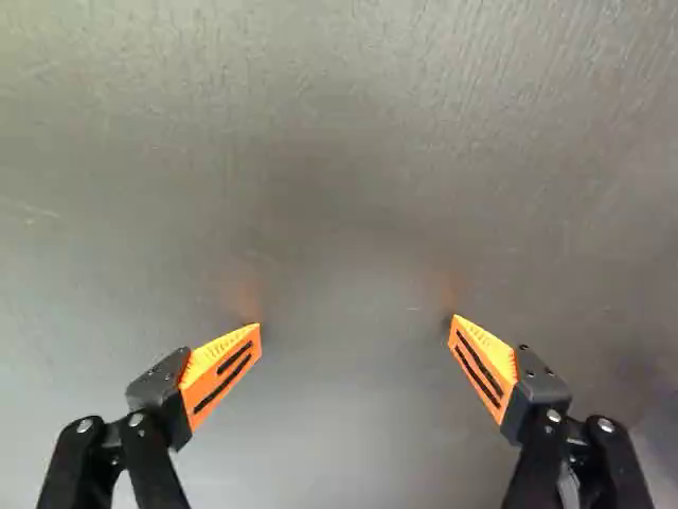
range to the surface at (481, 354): 14 centimeters
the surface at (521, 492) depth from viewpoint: 8 centimeters
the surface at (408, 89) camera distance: 12 centimeters
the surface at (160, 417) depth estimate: 10 centimeters
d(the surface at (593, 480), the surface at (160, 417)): 17 centimeters
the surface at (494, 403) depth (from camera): 13 centimeters
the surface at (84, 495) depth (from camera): 8 centimeters
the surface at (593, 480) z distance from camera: 9 centimeters
